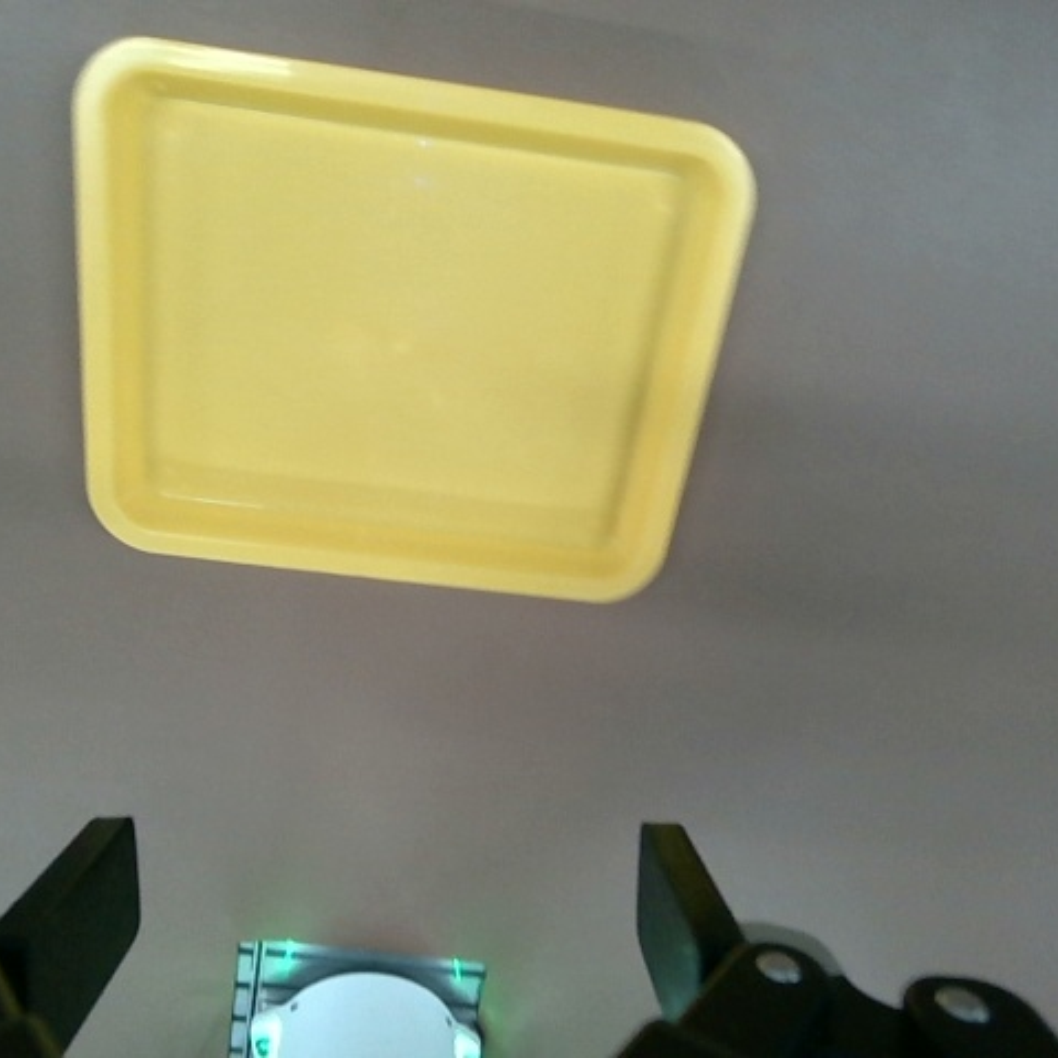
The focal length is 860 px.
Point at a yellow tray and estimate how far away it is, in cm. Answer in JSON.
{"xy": [402, 318], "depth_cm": 47.1}
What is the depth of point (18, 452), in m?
0.498
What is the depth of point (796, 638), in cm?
55.9
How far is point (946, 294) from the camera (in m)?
0.472
